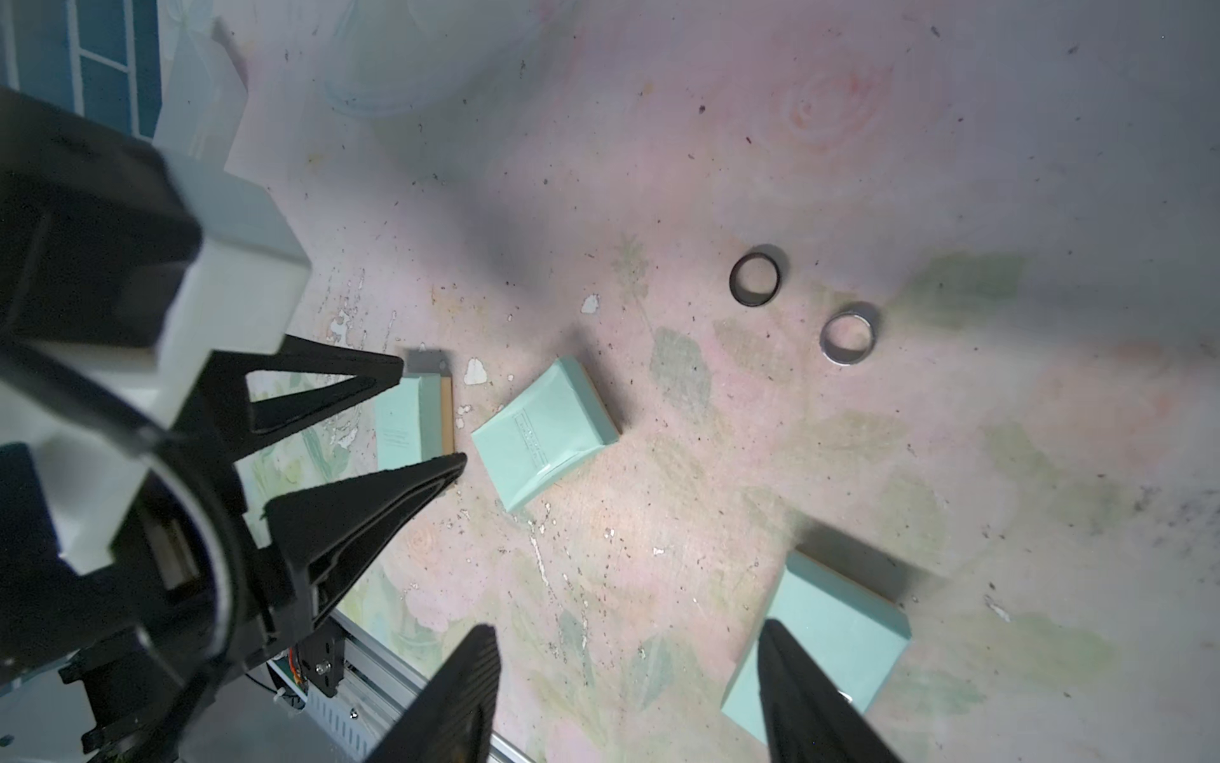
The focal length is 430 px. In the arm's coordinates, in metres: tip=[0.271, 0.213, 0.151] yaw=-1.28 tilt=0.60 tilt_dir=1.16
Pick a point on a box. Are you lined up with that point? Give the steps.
Box: pixel (553, 427)
Going straight down, the gripper lands at: (746, 480)
Offset right in the picture ≈ -0.097 m
Offset up in the picture ≈ 0.022 m
Picture right, in the arm's axes = (cos(yaw), sin(yaw)) = (cos(-1.28), sin(-1.28)) = (0.287, -0.958)
Picture up, in the arm's axes = (-sin(yaw), cos(yaw)) = (0.958, 0.287)
Move = offset right · picture right + offset up · picture up = -0.097 · (0.287, -0.958) + 0.022 · (0.958, 0.287) = (-0.007, 0.099) m
Goal = tip + move = (0.271, 0.213) + (-0.007, 0.099) = (0.264, 0.312) m
Length of the move = √((-0.007)² + 0.099²) = 0.099 m
Lined up (within 0.02 m)? 0.099 ≥ 0.02, so no
